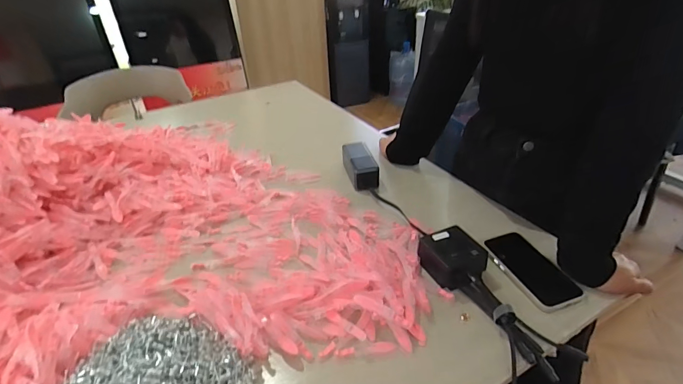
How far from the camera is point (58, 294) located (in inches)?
21.45

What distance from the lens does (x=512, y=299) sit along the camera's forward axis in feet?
1.767

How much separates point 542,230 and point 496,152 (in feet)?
0.498

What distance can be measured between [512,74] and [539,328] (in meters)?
0.390

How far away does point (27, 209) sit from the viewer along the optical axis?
24.20 inches

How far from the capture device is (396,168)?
840 mm

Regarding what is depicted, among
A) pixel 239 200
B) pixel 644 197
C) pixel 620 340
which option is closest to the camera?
pixel 239 200

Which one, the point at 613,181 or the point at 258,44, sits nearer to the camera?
the point at 613,181

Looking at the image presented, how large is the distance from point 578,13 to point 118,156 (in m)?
0.832

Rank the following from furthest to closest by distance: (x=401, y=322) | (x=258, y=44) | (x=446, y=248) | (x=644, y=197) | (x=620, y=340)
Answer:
1. (x=258, y=44)
2. (x=644, y=197)
3. (x=620, y=340)
4. (x=446, y=248)
5. (x=401, y=322)

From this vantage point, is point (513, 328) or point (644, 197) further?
point (644, 197)

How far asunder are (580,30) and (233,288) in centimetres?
60.7

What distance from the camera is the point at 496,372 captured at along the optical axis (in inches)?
17.47

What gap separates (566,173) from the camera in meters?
0.551

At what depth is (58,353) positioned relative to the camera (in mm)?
449

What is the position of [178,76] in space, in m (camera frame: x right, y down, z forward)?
(-0.680, -0.482, 1.578)

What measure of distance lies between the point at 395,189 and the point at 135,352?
0.523m

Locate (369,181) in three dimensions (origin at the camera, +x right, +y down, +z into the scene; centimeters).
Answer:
(5.6, -2.2, 76.1)

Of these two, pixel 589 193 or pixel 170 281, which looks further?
pixel 170 281

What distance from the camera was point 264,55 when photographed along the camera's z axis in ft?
8.811

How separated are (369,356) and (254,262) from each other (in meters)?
0.245

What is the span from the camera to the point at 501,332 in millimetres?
484

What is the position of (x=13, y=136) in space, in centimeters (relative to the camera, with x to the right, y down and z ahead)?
(-58.5, -10.0, 67.5)
